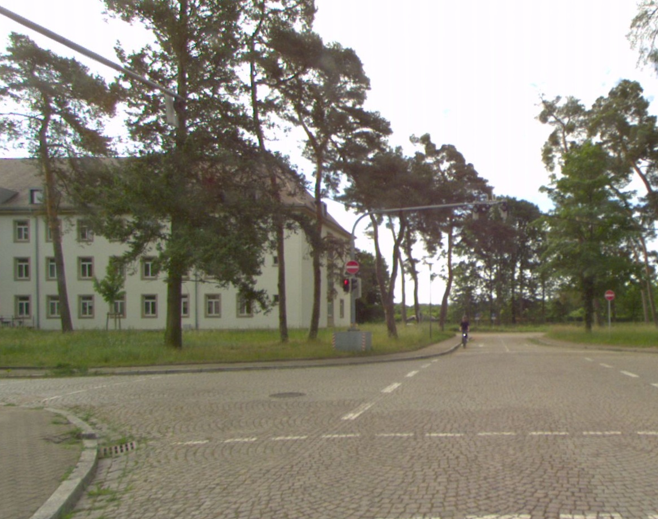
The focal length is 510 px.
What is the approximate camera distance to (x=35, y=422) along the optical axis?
10.4 metres

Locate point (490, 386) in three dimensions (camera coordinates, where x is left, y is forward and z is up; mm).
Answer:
(-3965, 11834, -3080)

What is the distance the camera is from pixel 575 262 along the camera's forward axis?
105ft

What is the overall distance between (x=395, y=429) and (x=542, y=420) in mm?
2388

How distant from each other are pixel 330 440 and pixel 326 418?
172 cm

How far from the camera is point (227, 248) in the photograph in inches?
781

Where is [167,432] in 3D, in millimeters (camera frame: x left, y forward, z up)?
(2443, 9117, -2843)

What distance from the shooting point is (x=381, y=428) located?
791cm

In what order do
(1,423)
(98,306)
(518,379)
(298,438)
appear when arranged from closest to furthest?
(298,438) < (1,423) < (518,379) < (98,306)

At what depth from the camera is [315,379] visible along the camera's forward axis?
15.1 meters

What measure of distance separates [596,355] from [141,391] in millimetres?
18201

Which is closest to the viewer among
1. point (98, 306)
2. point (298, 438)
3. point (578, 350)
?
point (298, 438)

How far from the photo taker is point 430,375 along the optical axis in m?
14.6

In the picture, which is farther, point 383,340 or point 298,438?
point 383,340

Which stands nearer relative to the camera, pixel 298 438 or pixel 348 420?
pixel 298 438

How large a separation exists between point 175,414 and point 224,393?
2.39 metres

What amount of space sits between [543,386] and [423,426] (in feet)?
17.1

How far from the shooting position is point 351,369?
18057 millimetres

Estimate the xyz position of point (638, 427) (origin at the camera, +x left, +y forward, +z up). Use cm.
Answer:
(-460, 656, -249)

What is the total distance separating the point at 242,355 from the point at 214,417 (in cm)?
1312

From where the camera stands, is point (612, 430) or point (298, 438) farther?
point (298, 438)

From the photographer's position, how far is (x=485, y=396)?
33.7ft

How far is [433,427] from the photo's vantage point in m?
7.57
